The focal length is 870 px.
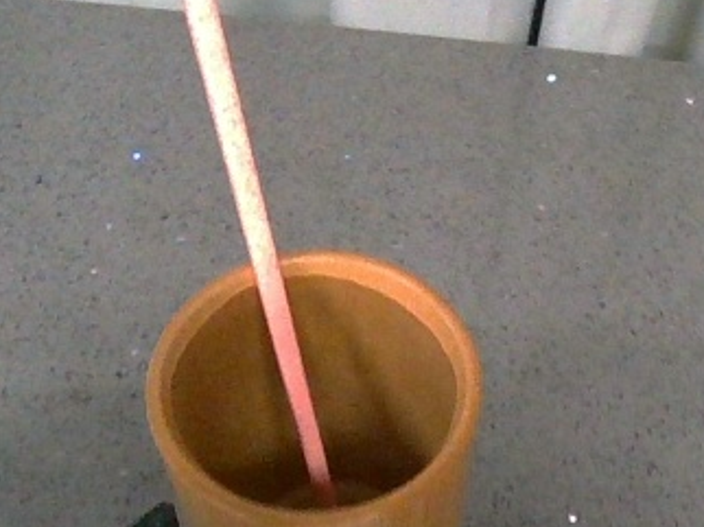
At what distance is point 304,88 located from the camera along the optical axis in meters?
0.494

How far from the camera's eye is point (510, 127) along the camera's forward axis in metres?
0.474

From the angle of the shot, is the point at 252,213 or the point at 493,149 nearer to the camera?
the point at 252,213

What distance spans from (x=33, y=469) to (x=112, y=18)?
0.300 meters

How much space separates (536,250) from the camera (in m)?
0.411

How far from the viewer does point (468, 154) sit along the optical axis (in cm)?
45.8

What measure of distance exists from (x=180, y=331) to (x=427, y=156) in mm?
263

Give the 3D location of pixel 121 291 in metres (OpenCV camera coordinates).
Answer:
(-0.100, 0.013, 0.395)

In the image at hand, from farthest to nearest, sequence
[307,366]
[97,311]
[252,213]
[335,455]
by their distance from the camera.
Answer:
[97,311] > [335,455] > [307,366] > [252,213]

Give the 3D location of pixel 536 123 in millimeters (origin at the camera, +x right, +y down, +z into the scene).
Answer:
(101, -76, 476)

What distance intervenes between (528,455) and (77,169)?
0.262 m

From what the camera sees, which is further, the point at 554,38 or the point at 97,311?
the point at 554,38

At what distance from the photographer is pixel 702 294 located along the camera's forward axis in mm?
392

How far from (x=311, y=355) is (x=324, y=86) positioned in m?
0.274

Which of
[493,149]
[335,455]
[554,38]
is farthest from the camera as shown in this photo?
[554,38]

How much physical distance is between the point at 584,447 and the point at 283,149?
220 mm

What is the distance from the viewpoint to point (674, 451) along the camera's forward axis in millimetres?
334

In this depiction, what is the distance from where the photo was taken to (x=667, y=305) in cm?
38.7

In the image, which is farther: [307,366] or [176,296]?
[176,296]

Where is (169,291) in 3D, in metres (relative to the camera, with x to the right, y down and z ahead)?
(-0.079, 0.013, 0.394)

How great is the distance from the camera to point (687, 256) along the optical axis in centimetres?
40.8

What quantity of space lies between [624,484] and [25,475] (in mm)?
227

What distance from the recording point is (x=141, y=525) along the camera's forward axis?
95mm
